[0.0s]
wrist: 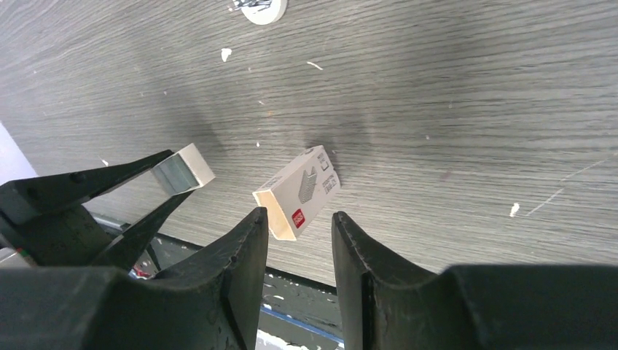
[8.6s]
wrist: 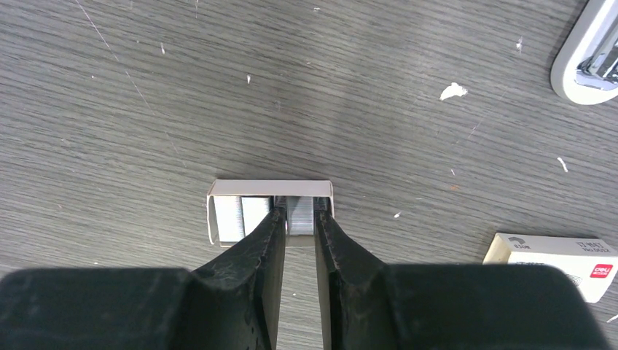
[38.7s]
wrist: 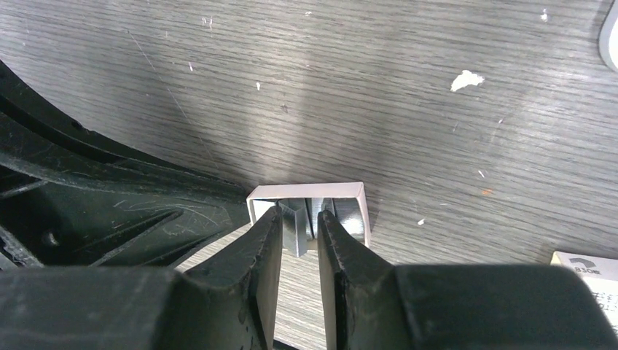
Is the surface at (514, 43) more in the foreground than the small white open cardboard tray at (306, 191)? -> Yes.
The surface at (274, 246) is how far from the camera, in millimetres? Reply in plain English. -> The estimated depth of the surface at (274, 246) from the camera is 110 millimeters.
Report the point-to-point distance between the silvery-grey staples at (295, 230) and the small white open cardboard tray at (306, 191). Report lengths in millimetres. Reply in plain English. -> Going straight from the silvery-grey staples at (295, 230) to the small white open cardboard tray at (306, 191) covers 20 millimeters.
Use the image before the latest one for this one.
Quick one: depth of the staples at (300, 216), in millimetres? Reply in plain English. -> From where the picture was taken, the staples at (300, 216) is about 150 millimeters away.
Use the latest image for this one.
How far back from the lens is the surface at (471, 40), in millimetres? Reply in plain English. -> In camera coordinates, the surface at (471, 40) has a depth of 106 millimeters.
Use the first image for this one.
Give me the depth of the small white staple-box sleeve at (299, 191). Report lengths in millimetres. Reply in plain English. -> Along the camera's viewing axis, the small white staple-box sleeve at (299, 191) is 171 millimeters out.
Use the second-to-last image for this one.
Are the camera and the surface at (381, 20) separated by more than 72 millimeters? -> Yes.
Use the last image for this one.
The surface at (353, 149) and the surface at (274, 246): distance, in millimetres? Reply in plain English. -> The surface at (353, 149) and the surface at (274, 246) are 55 millimeters apart.
